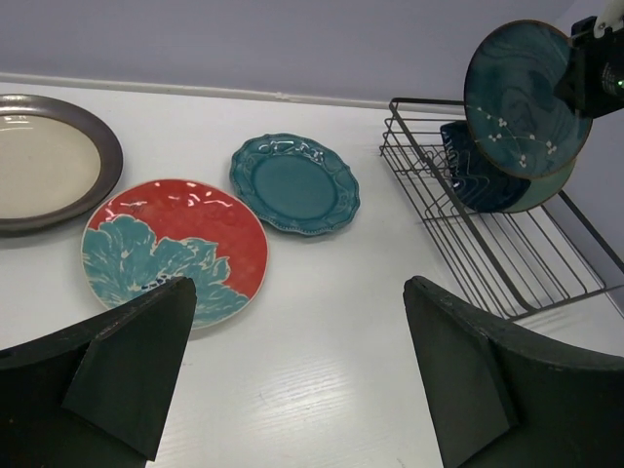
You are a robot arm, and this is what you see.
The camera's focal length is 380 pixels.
(1) I'd like the distance from the camera to the red floral plate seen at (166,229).
Solution: 0.478 metres
(2) How big is the sideways gap from the hand to the red floral plate, and which way?
Solution: Left 0.180 metres
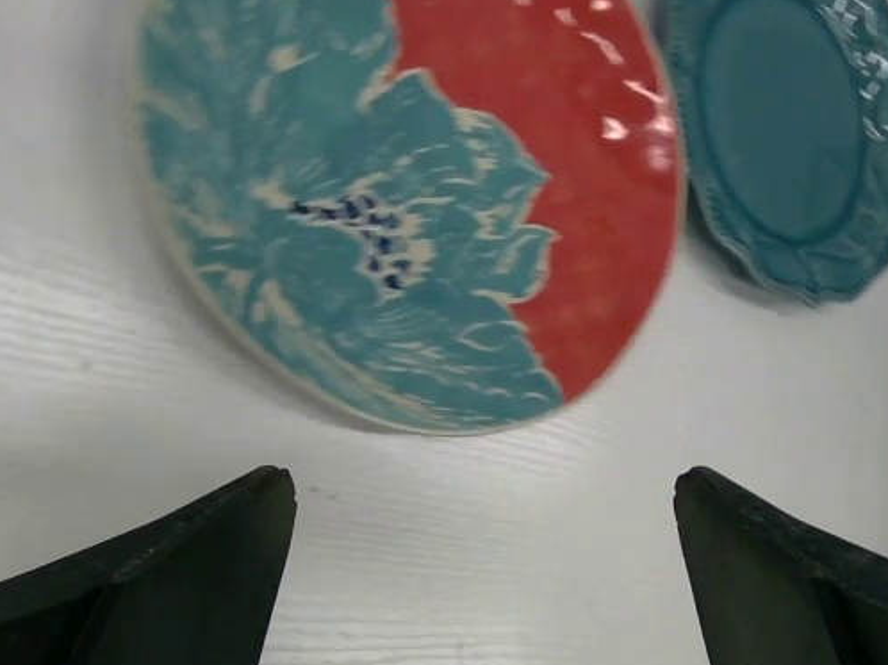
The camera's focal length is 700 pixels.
(3) I'd like the distance from the camera to the scalloped teal plate seen at (797,93).
Solution: 0.373 metres
(4) How big is the sideways gap from the hand to the scalloped teal plate seen at (797,93), and which way?
Solution: Right 0.161 metres
